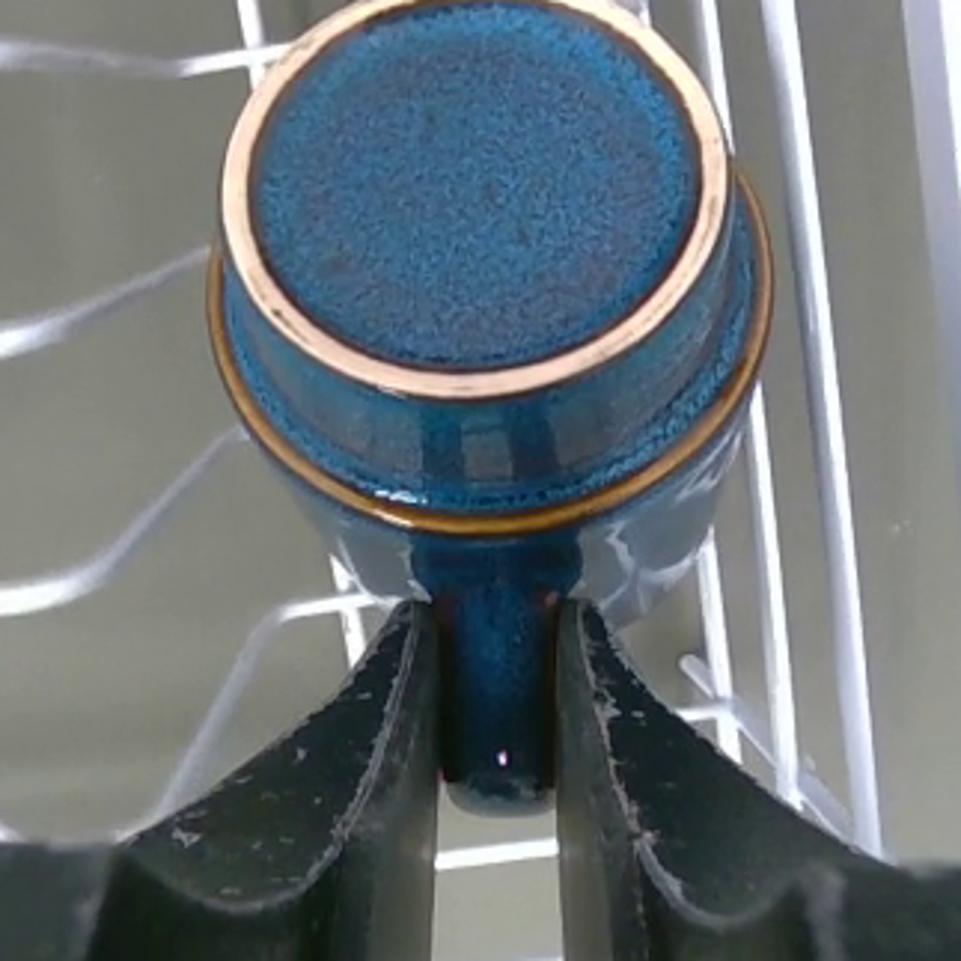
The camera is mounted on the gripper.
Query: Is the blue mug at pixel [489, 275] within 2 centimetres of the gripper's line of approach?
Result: no
